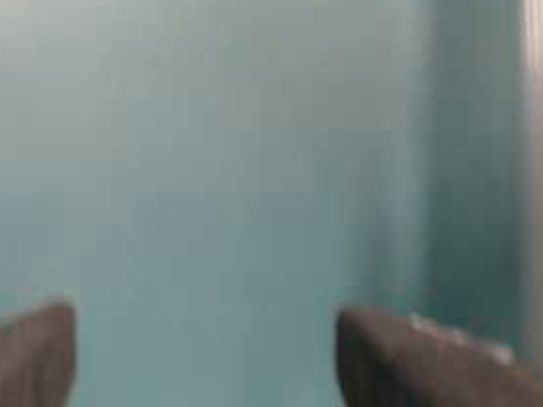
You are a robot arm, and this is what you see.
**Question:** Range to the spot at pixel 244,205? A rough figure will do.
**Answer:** 10 inches.

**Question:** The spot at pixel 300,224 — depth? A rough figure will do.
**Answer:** 10 inches.

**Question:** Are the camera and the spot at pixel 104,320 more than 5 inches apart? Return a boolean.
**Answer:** True

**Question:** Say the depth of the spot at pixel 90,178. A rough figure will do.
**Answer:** 10 inches.

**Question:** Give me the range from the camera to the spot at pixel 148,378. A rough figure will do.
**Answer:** 9 inches.

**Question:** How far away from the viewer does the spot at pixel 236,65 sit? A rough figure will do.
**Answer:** 11 inches.

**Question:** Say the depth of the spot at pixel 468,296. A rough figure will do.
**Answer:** 10 inches.

